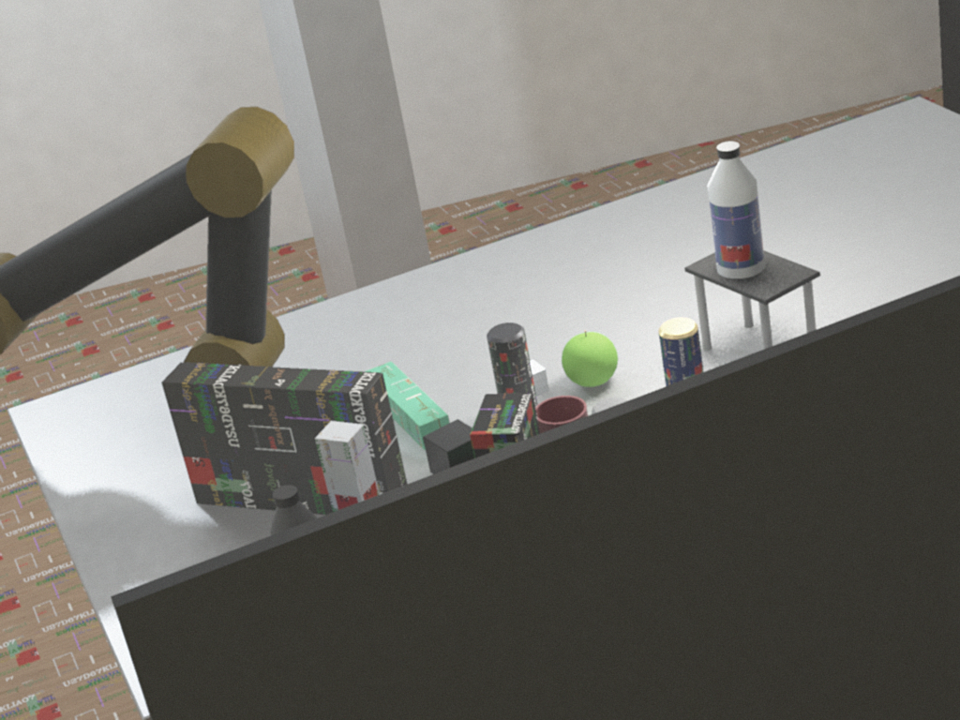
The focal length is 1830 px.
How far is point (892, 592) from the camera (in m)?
2.05
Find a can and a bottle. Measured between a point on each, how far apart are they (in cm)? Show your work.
Can: pixel (510, 359), depth ≈ 247.9 cm
Bottle: pixel (735, 216), depth ≈ 246.5 cm
Offset across the image ≈ 36.0 cm
Depth offset = 247.9 - 246.5 = 1.4 cm
Straight-line distance = √(offset across the image² + depth offset²) = √(36.0² + 1.4²) = 36.0 cm
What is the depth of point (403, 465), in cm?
248.4
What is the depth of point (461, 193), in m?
5.08
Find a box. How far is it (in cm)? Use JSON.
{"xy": [274, 429], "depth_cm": 236.3}
